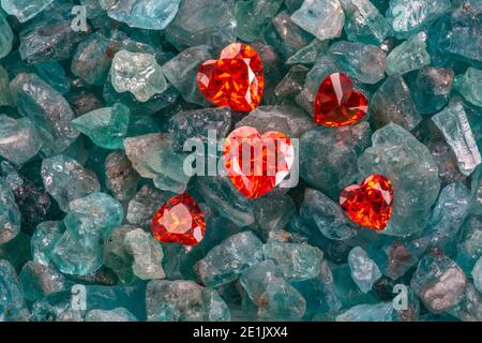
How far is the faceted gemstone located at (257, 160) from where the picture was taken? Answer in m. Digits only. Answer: 0.123
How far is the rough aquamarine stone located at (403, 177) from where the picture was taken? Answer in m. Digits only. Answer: 0.124
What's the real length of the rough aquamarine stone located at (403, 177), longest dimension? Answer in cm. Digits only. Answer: 1.3
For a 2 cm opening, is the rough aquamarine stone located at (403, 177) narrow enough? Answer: yes
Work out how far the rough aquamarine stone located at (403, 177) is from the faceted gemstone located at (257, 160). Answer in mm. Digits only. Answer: 17
